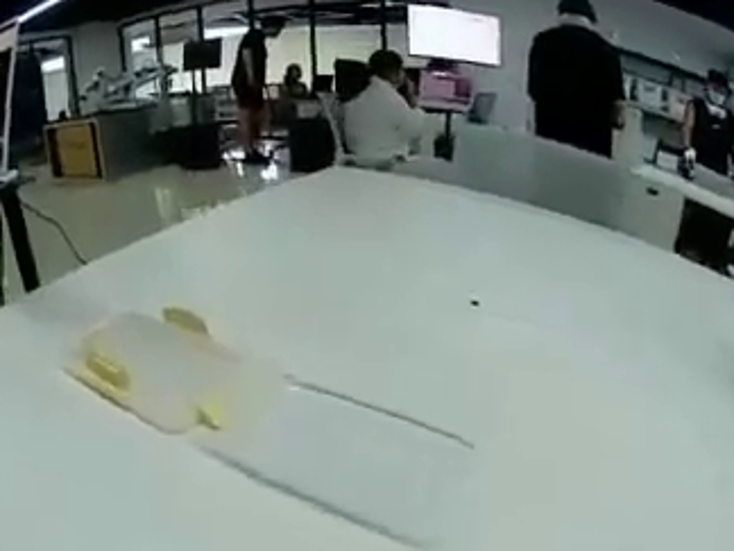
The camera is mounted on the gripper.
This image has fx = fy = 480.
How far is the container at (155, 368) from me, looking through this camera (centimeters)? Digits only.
37.9
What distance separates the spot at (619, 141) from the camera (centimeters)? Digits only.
260.0
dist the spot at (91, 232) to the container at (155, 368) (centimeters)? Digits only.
309.0
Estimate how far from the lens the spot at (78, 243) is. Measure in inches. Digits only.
107.1
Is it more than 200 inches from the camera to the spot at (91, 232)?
No
